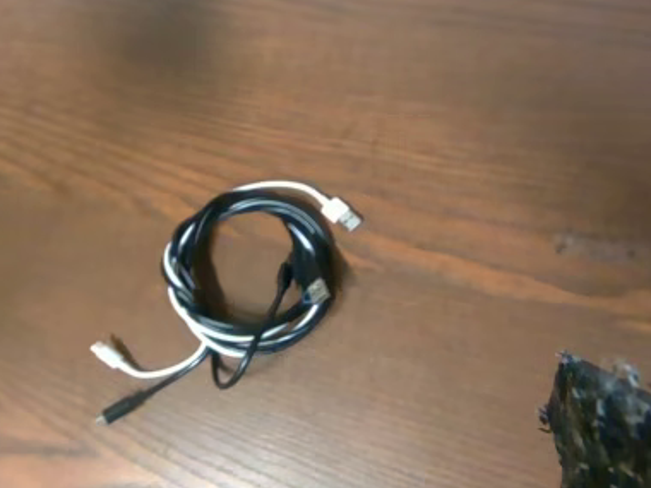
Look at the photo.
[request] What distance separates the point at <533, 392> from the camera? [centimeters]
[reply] About 35.4 cm.
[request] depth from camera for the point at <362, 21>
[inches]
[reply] About 17.4 in.
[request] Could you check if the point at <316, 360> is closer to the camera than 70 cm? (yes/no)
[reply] Yes.
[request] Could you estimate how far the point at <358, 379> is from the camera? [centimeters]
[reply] About 37.3 cm.
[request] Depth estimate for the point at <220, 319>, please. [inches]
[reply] About 14.8 in.
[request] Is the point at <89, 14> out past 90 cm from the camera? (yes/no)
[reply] No.
